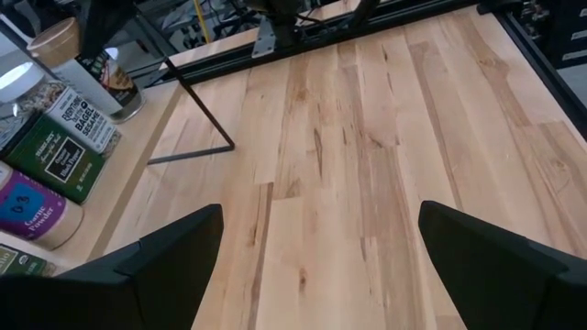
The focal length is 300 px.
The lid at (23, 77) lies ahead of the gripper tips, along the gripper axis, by 18.5 cm.
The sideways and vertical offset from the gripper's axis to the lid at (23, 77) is 26.1 cm to the left and 4.1 cm up.
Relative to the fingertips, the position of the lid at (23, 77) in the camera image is higher.
